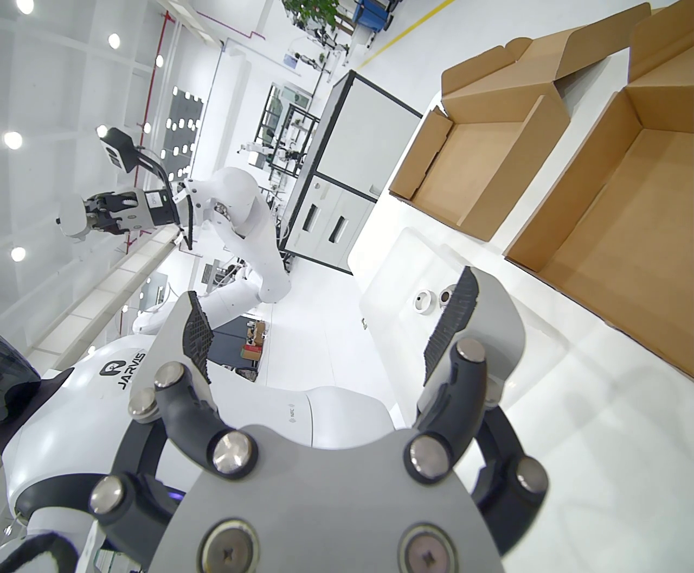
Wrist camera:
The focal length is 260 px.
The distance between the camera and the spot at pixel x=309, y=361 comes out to 11 ft.
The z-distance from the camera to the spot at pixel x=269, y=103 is 17 ft.
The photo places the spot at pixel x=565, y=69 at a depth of 1 ft.
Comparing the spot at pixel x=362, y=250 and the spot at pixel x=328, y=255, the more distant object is the spot at pixel x=328, y=255.
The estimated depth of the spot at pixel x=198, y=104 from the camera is 17 ft.
